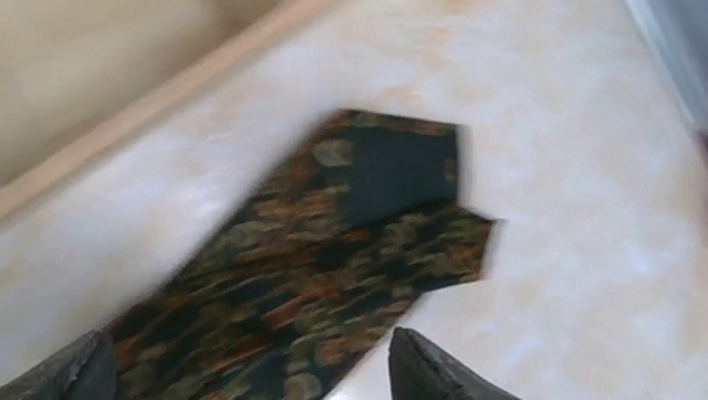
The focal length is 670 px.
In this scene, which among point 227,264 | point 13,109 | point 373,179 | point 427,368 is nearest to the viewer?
point 427,368

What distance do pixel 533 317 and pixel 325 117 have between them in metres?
0.126

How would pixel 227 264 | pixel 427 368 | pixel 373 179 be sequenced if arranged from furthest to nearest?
pixel 373 179
pixel 227 264
pixel 427 368

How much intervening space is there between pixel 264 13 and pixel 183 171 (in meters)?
0.063

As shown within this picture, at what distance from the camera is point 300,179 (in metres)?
0.256

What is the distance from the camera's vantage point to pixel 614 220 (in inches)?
12.65

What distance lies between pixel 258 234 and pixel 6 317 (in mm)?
94

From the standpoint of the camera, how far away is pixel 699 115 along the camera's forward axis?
34.6cm

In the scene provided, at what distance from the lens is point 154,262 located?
0.237 meters

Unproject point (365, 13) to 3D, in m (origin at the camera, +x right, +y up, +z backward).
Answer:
(0.004, 0.075, -0.279)

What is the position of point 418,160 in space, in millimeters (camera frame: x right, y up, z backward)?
(25, 16, -278)

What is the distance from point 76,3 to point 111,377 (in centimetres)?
14.9

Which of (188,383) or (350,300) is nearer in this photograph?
(188,383)

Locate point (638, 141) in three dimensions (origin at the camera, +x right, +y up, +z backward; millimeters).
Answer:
(130, 26, -330)

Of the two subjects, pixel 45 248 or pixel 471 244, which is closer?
pixel 45 248

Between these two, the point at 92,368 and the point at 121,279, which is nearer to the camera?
the point at 92,368

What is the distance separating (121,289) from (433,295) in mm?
132

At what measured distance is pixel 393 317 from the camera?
10.67 inches

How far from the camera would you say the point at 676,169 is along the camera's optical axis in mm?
338

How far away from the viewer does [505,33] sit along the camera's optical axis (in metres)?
0.305

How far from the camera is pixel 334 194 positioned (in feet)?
0.856

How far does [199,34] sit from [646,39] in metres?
0.212

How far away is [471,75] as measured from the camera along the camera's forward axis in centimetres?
29.7
